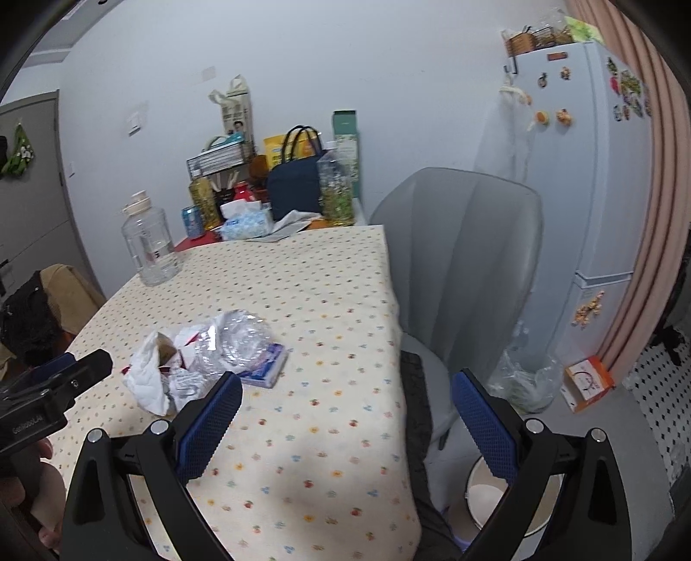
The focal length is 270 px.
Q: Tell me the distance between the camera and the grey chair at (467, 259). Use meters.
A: around 0.544 m
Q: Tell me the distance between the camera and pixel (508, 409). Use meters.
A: around 0.073 m
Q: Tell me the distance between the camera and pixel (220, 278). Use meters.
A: around 0.511 m
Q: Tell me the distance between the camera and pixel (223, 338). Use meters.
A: around 0.272 m
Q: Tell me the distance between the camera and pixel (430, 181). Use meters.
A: around 0.618 m
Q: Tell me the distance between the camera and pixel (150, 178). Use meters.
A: around 0.966 m
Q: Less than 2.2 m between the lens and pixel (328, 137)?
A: yes
